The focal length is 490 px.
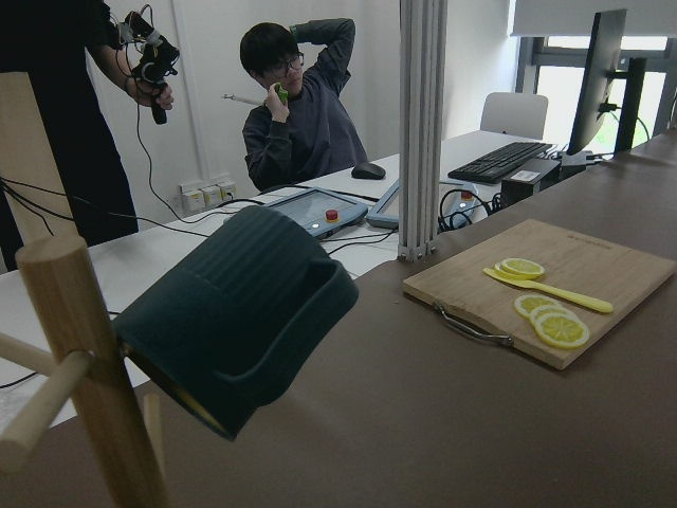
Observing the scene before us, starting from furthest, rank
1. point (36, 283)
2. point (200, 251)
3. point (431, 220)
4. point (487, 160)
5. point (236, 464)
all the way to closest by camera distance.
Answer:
point (487, 160), point (431, 220), point (236, 464), point (200, 251), point (36, 283)

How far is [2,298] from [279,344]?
973 millimetres

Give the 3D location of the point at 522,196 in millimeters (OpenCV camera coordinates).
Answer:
(453, -150, 1220)

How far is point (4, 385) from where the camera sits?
707mm

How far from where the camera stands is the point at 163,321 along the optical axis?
0.689 ft

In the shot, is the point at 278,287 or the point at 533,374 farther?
the point at 533,374

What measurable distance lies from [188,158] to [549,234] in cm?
214.6

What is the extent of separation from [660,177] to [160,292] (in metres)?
1.19

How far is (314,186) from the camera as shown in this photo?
1349mm

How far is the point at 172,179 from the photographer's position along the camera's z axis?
8.422 feet

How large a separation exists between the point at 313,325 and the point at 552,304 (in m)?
0.50

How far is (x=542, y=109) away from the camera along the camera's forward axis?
2485mm

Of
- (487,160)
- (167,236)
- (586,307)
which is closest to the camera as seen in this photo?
(586,307)

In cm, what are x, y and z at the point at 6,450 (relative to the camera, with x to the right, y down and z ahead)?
(-8.0, 4.7, 11.8)

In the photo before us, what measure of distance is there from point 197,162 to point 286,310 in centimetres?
254.5

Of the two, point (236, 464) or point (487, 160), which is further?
point (487, 160)

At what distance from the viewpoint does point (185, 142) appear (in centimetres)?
252.9

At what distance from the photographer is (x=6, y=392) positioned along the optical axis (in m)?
0.69

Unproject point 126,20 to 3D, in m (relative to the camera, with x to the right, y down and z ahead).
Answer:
(-0.445, -0.494, 1.026)

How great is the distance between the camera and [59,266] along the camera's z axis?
175 millimetres

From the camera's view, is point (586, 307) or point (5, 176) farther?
point (5, 176)

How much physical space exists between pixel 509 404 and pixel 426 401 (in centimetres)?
8.2

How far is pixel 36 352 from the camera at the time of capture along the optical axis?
21.2 cm
